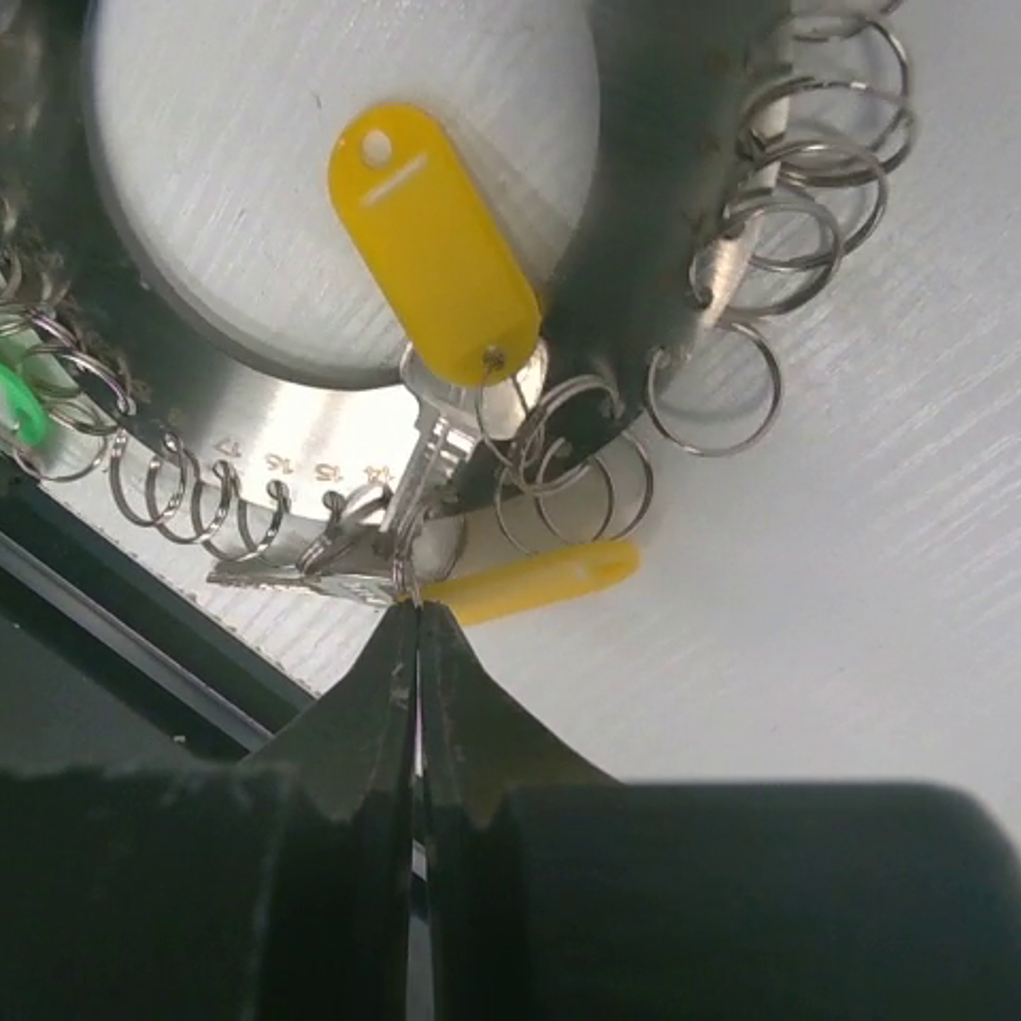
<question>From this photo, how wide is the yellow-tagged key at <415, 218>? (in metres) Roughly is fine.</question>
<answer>0.02 m.</answer>
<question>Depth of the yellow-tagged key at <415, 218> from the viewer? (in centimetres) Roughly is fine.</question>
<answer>13 cm.</answer>
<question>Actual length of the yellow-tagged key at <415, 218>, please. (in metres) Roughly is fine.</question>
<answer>0.05 m.</answer>
